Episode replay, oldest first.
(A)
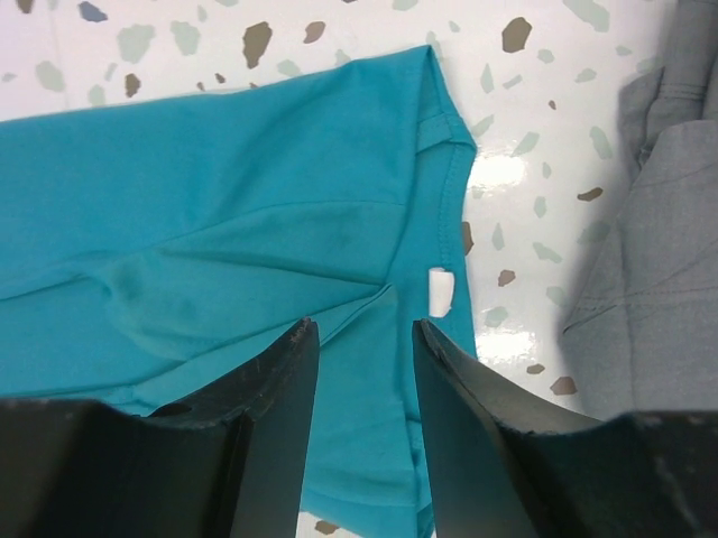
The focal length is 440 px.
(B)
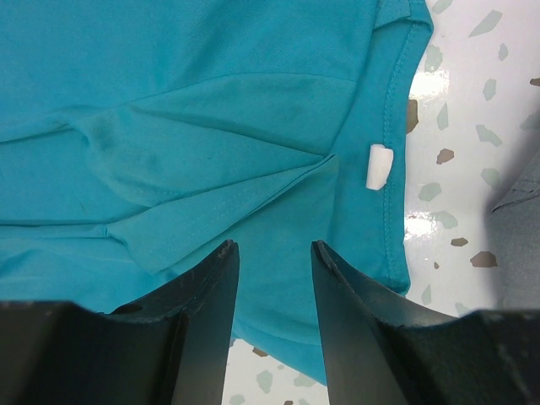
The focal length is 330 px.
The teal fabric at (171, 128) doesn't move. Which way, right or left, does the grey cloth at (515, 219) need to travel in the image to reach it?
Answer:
left
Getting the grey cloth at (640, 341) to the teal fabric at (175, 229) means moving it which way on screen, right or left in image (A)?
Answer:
left
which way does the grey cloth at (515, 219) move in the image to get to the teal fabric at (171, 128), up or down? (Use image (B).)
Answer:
up
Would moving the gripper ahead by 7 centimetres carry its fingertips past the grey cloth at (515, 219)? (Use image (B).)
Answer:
Yep
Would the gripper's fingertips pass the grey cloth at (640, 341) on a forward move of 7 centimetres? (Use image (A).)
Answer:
Yep
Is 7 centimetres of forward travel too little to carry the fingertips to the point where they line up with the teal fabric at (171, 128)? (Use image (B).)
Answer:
Yep
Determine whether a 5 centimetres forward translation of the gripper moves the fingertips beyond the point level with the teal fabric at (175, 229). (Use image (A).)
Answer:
Nope
